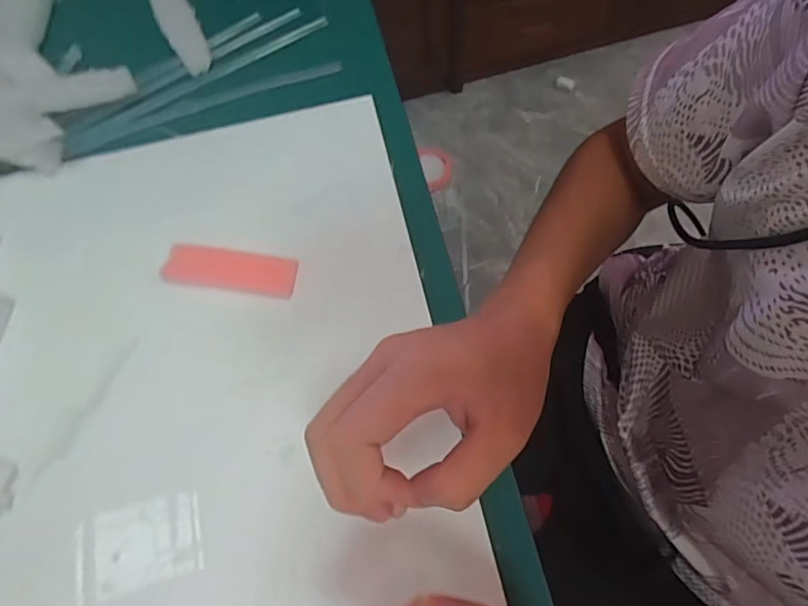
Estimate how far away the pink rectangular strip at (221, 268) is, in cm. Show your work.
Edges: (164, 262), (296, 280)
Physical size ~ 9.5 cm
Size in pixels = sqrt((296 - 164)**2 + (280 - 262)**2) = 133 px
Focal length ~ 520 px
Distance = focal length * physical size / size in pixels = 520 * 9.5 / 133 = 37.1 cm
